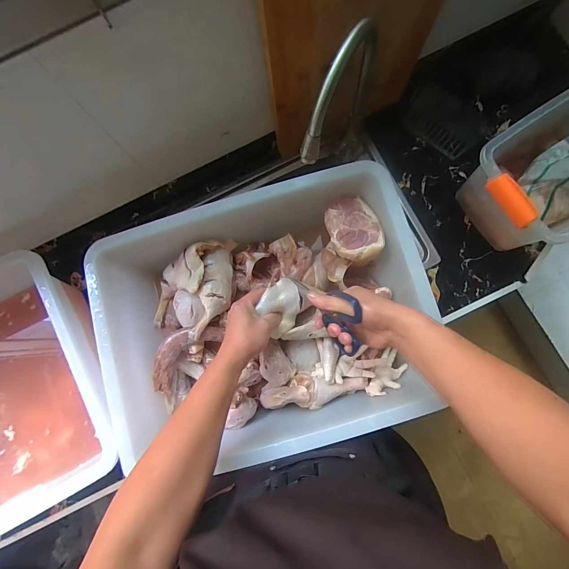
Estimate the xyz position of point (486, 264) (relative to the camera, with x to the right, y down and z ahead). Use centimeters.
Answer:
(38.7, -3.9, 61.4)

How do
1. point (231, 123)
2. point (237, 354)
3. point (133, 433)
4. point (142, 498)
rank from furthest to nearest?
point (231, 123)
point (133, 433)
point (237, 354)
point (142, 498)

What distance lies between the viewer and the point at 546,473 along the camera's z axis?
0.860 ft

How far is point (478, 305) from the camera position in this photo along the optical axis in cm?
60.2

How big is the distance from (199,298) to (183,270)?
0.189ft

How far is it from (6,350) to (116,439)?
76.2cm

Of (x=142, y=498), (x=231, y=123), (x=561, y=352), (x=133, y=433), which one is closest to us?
(x=142, y=498)

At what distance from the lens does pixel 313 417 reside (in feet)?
1.711

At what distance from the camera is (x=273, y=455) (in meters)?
0.435

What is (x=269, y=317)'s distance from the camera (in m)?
0.524

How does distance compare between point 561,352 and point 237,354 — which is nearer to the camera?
point 237,354

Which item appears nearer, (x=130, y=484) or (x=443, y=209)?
(x=130, y=484)

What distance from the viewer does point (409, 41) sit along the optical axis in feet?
1.624

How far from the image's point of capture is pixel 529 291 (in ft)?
3.844

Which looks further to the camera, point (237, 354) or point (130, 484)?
point (237, 354)

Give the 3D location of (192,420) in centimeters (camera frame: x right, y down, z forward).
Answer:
(-11.0, 16.2, 38.2)

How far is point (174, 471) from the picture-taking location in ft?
1.120

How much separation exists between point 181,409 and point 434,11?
65.4cm

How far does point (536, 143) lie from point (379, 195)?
33.6cm

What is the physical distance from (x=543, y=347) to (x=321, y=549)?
1300mm

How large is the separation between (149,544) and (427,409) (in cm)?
34.1

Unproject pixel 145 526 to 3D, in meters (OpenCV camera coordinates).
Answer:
(-0.130, 0.226, 0.300)

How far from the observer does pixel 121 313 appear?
1.726 ft
